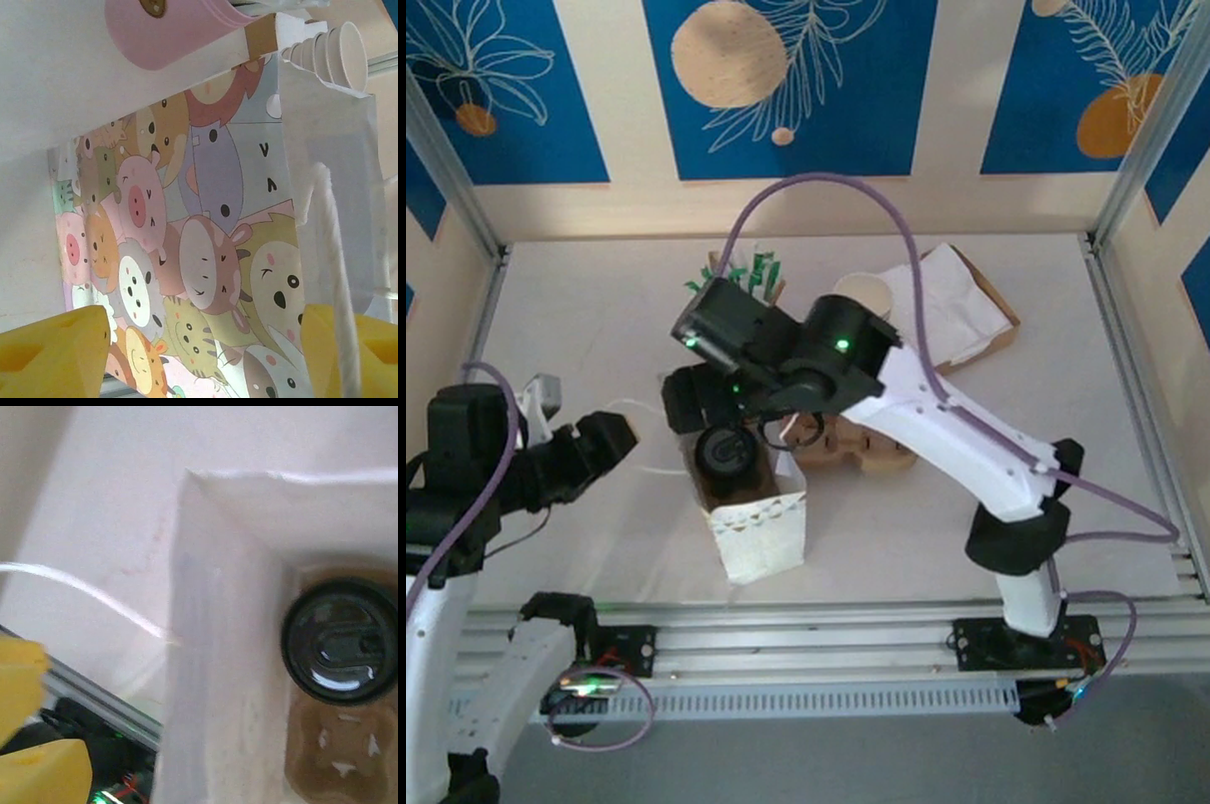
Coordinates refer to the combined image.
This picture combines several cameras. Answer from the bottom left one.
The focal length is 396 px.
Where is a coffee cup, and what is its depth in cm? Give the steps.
Pixel: (345, 639)
Edge pixels: (346, 577), (346, 706)
Size in the image = 706 - 577 = 129 px
Real size ≈ 8.6 cm
Depth = focal length · real size / size in the image = 396 · 8.6 / 129 = 26.4 cm
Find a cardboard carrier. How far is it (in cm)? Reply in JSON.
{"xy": [345, 771], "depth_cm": 37.3}
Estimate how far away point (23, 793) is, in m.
0.069
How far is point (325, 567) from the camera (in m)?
0.324
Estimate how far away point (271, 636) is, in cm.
29.5
